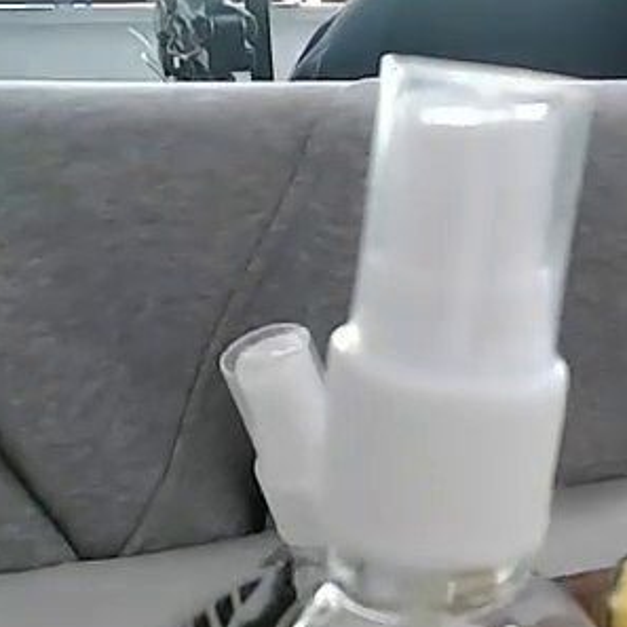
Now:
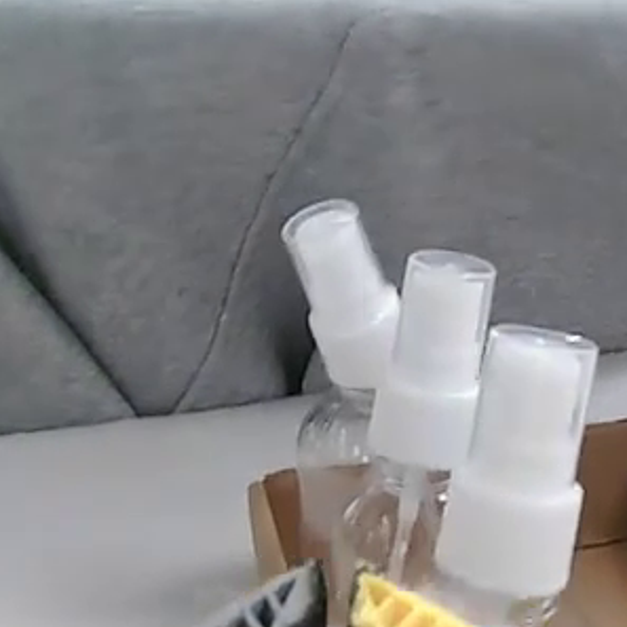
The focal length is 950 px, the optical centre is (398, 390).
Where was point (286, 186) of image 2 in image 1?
[247, 303]
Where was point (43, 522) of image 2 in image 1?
out of view
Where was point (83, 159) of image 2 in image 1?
[17, 274]
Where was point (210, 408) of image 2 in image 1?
[164, 545]
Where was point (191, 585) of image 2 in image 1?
out of view
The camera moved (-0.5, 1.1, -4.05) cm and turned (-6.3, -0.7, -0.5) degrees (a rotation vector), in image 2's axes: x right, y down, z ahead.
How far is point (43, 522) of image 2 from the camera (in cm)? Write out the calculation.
In image 1: out of view, so can't triangulate
Estimated depth ~ 37.1 cm
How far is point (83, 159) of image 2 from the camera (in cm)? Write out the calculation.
In image 1: (17, 274)
Lens distortion: small
Corrected for the turn = (17, 274) rotated by (6.3, 0.7, 0.5) degrees = (24, 164)
Parallax in x = 24 - 83 = -59 px
Pixels from centre = 24 - 398 = -374 px
Depth = (focal length * move right - pixels from centre * move ahead) / parallax = (950 * (-0.5) - (-374) * (-4.05)) / (-59) = (-475 - 1514.7) / (-59) = -1989.7 / (-59) = 33.7 cm
